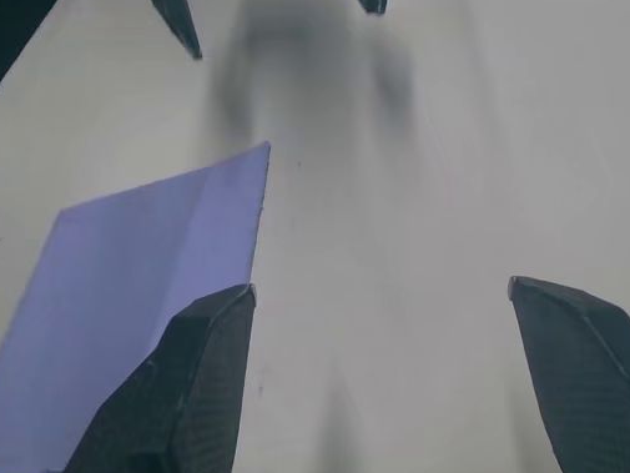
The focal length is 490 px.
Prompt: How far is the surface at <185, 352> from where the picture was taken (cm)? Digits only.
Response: 7.1

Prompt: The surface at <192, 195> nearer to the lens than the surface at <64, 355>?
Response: nope

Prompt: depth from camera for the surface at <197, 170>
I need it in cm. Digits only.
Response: 22.9

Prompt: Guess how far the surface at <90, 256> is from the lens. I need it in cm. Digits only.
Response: 21.2

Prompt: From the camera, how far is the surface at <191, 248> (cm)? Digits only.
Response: 20.6

